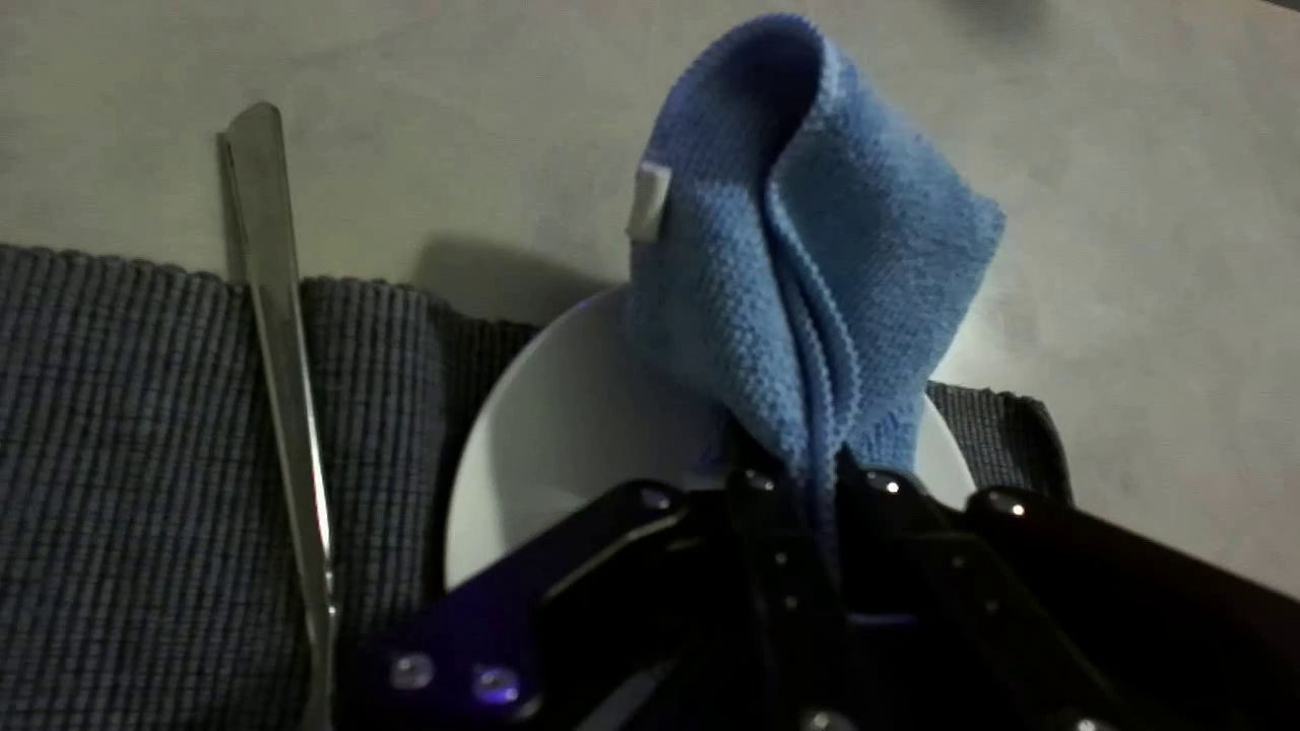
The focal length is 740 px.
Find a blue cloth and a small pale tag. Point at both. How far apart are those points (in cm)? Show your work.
Blue cloth: at (814, 264), depth ≈ 14.8 cm
Small pale tag: at (648, 201), depth ≈ 14.5 cm
Offset across the image ≈ 3.5 cm
Depth offset = 14.8 - 14.5 = 0.3 cm
Distance = sqrt(offset across the image^2 + depth offset^2) = sqrt(3.5^2 + 0.3^2) = 3.5 cm
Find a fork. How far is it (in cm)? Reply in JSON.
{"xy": [289, 406], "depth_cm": 15.0}
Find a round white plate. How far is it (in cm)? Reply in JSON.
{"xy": [568, 406], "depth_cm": 17.2}
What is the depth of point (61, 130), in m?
0.16
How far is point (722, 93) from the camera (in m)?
0.15
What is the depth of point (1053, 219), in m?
0.27
